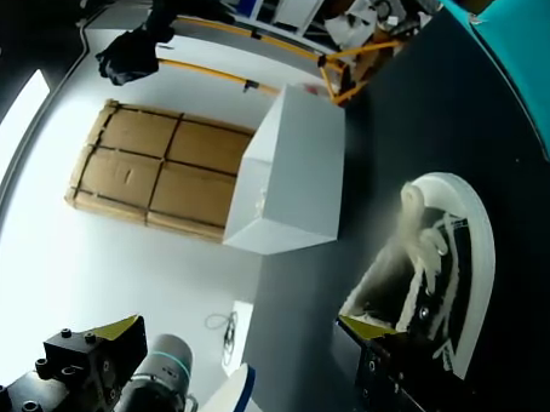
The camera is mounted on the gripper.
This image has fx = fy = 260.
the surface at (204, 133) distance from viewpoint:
163.5 cm
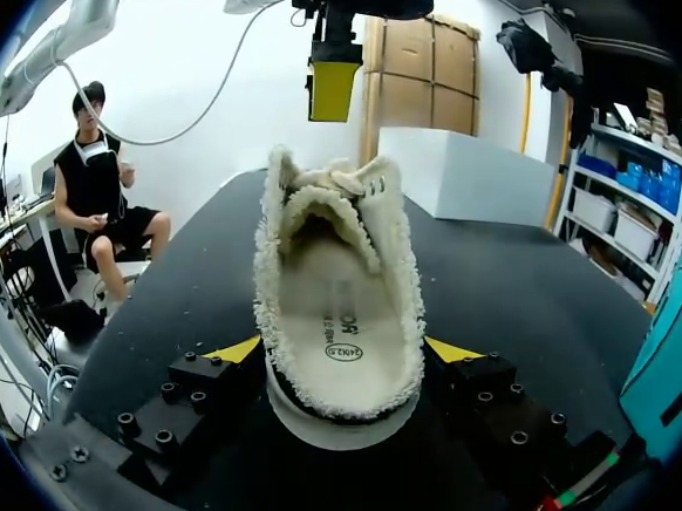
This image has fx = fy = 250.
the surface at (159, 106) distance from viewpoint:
106.9 cm
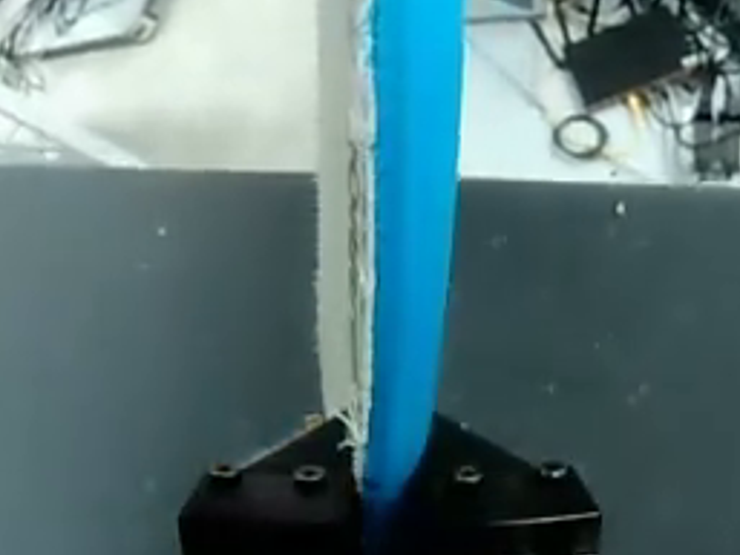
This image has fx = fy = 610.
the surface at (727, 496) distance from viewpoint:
17.1 cm
